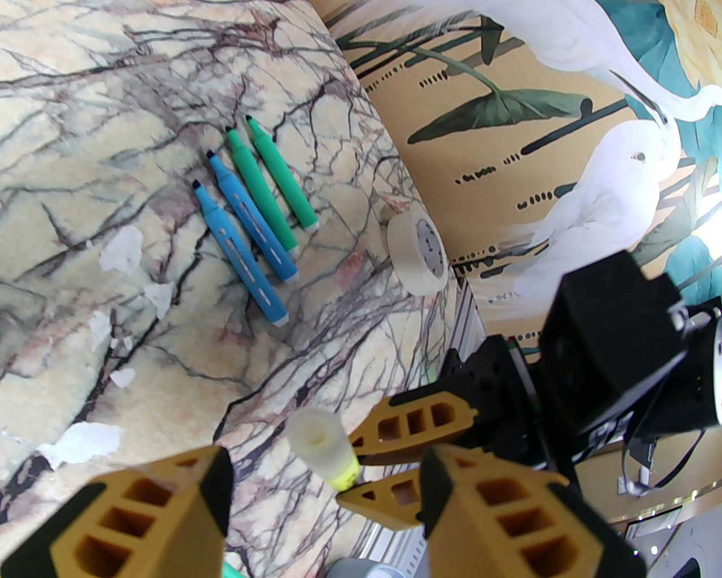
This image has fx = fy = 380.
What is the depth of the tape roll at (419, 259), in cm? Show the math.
Actual span: about 11.2 cm
Endpoints: (403, 213), (431, 293)
Span in pixels = sqrt((431 - 403)^2 + (293 - 213)^2) = 85 px
Depth = focal length * actual span / span in pixels = 380 * 11.2 / 85 = 50.1 cm
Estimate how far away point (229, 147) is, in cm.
29.5
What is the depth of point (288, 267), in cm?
29.5
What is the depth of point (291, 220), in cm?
33.6
